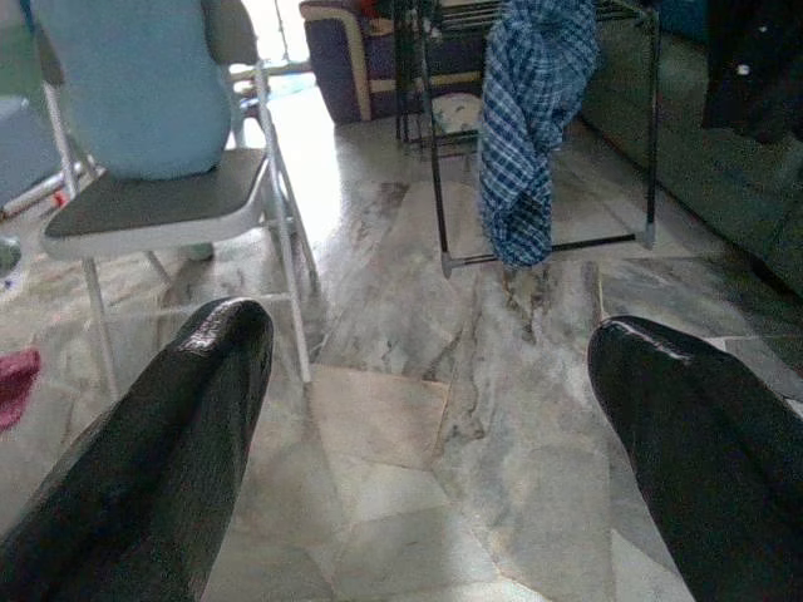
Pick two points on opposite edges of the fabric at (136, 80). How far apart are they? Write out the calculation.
True span: about 25.6 cm
Opposite edges: (66, 101), (211, 59)
Span in pixels = sqrt((211 - 66)^2 + (101 - 59)^2) = 151 px
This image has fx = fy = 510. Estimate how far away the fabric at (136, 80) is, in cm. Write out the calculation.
Distance from the camera = focal length * true span / span in pixels = 510 * 25.6 / 151 = 86.5 cm
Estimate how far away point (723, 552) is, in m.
0.066
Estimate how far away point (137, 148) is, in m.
0.891
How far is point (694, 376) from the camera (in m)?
0.073
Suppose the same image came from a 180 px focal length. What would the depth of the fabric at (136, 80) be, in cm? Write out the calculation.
Distance from the camera = focal length * true span / span in pixels = 180 * 25.6 / 151 = 30.5 cm
